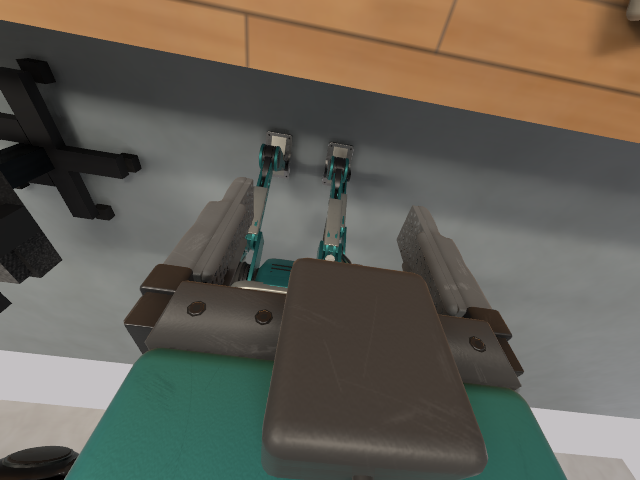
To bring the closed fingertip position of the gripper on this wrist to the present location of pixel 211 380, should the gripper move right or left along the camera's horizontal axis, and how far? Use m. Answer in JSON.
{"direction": "left", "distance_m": 0.030}

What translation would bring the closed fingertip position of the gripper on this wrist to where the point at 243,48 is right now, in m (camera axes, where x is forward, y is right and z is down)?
(0.143, -0.098, -0.211)

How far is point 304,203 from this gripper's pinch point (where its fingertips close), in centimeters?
120.1

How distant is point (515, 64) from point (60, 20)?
1.758 ft

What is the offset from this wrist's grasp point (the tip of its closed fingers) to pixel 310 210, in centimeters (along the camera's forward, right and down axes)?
(121.1, -5.8, -14.3)

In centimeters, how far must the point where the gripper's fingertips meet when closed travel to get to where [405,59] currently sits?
26.3

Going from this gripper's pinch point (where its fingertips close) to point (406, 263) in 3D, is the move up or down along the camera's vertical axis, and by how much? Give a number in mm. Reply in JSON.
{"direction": "down", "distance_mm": 31}

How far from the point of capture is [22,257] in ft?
2.92

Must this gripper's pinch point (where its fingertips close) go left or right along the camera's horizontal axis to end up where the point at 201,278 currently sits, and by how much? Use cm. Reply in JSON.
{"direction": "left", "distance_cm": 4.9}

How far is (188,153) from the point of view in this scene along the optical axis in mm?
1191

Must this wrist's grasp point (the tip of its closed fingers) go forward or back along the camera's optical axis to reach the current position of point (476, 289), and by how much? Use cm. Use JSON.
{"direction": "back", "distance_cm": 5.4}

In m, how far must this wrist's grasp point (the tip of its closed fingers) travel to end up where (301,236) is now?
1.33

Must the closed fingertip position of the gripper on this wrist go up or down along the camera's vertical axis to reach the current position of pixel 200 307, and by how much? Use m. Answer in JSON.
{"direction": "down", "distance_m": 0.036}

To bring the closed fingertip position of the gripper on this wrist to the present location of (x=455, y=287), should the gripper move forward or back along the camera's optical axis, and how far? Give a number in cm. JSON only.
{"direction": "back", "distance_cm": 5.4}

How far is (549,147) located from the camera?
110.7 centimetres

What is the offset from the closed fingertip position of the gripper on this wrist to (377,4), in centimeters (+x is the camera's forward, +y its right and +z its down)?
(11.4, 5.6, -23.7)

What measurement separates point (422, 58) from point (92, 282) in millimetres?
2432

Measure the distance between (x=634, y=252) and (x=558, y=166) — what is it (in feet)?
2.93

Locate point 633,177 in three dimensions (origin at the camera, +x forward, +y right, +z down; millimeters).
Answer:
(1178, 1474, -294)

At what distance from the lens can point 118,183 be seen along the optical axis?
4.297 ft
